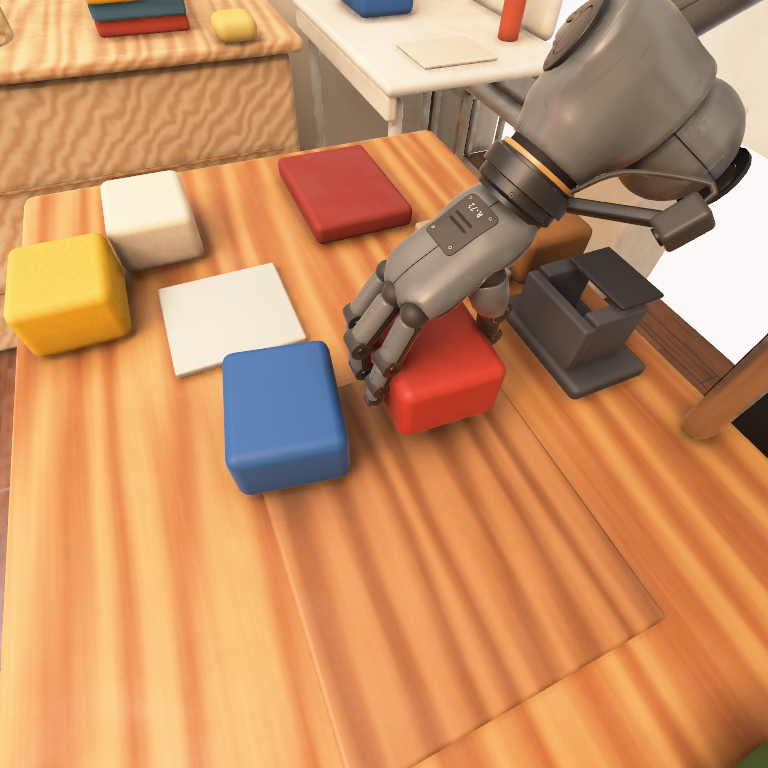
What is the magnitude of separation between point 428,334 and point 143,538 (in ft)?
0.882

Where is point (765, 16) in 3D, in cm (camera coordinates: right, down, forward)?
(194.0, -186.8, 230.2)

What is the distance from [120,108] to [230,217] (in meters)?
0.835

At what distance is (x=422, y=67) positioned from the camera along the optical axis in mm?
1156

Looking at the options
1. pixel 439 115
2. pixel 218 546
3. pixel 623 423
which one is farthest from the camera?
pixel 439 115

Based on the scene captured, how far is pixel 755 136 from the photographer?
249.6 cm

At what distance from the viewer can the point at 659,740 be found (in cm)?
28.1

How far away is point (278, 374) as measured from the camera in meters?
0.361

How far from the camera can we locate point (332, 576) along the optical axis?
328 mm

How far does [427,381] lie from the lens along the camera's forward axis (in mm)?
334

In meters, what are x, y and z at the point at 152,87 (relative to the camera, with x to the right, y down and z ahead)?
(-0.570, -0.730, 1.114)

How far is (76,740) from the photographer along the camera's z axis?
27.1 centimetres

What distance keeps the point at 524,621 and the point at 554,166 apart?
0.298 meters

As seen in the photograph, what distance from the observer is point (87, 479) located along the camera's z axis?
369 millimetres

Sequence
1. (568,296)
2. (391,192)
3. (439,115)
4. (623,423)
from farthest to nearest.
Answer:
(439,115), (391,192), (568,296), (623,423)

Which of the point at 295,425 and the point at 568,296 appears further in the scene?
the point at 568,296

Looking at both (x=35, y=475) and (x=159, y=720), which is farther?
(x=35, y=475)

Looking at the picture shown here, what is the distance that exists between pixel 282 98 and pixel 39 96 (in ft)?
1.862

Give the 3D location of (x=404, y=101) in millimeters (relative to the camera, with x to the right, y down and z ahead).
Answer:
(93, -1276, 2044)

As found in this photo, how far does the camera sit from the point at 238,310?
48.0 centimetres

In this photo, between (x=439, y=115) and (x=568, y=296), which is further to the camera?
(x=439, y=115)

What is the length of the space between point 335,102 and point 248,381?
1.978m

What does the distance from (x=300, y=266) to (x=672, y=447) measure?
430 millimetres
